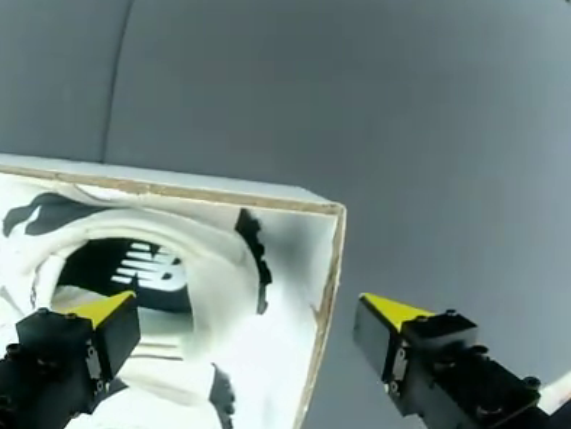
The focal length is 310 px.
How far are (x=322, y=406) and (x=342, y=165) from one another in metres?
0.238

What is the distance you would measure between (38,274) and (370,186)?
0.762 feet

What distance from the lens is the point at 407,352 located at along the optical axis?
7.5 cm

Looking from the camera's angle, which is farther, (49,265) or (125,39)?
(125,39)

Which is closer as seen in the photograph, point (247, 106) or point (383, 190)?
point (247, 106)

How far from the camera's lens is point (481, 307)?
0.278m

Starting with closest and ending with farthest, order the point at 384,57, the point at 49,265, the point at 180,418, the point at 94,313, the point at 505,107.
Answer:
the point at 94,313, the point at 49,265, the point at 180,418, the point at 384,57, the point at 505,107

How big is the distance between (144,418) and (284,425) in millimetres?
100

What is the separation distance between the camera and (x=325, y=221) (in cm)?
13.4

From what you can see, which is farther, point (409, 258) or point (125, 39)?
point (409, 258)

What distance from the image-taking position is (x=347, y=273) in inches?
9.71

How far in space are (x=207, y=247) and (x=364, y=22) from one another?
21.9cm

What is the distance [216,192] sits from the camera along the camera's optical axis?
0.414 feet

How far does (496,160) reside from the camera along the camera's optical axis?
252 millimetres

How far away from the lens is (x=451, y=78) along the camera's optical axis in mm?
233

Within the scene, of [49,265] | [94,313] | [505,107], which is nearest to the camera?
[94,313]

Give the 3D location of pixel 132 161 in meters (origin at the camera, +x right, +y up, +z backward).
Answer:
(-0.117, 0.039, -0.212)

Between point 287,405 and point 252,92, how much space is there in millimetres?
213

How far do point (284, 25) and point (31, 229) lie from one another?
0.231m

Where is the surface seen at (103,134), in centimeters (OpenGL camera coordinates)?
(-14.2, 6.1, -20.4)

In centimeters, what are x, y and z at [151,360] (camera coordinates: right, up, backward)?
(-11.3, -13.2, -23.0)

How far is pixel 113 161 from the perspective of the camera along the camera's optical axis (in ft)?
0.685

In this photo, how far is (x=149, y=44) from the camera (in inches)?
7.75
